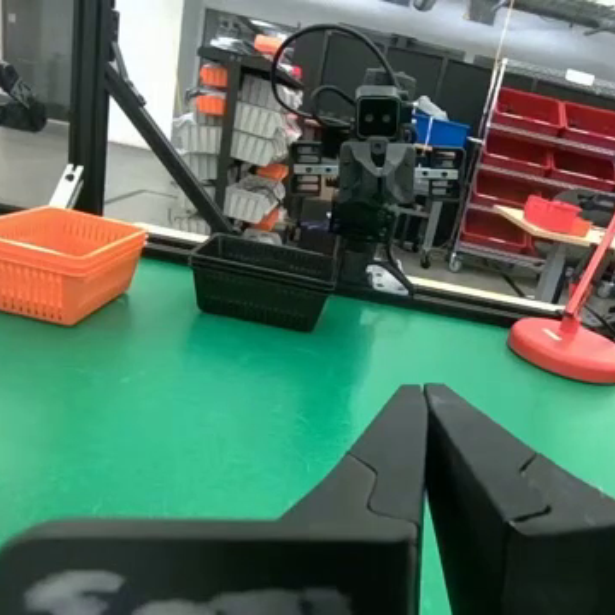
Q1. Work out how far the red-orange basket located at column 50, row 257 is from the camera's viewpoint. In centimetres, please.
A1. 45.0

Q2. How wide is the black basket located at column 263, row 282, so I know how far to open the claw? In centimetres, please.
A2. 13.6

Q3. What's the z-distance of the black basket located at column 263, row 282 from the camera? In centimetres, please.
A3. 56.2

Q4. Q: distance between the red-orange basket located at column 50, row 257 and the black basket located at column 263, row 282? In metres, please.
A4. 0.191

